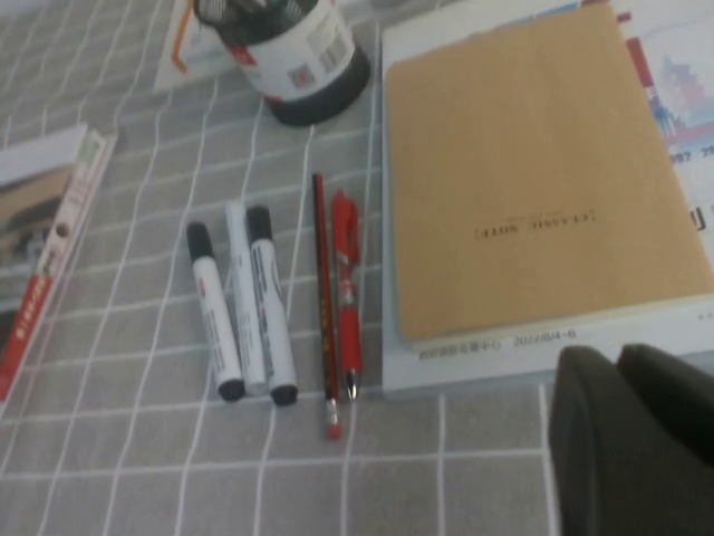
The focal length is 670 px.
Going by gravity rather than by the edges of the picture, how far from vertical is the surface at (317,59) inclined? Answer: 2 degrees
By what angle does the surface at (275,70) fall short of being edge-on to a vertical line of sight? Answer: 3 degrees
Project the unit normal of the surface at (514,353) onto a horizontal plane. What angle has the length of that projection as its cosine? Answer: 87 degrees
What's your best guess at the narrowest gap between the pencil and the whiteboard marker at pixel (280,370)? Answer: 0.014 meters
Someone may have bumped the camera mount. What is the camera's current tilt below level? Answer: 50 degrees
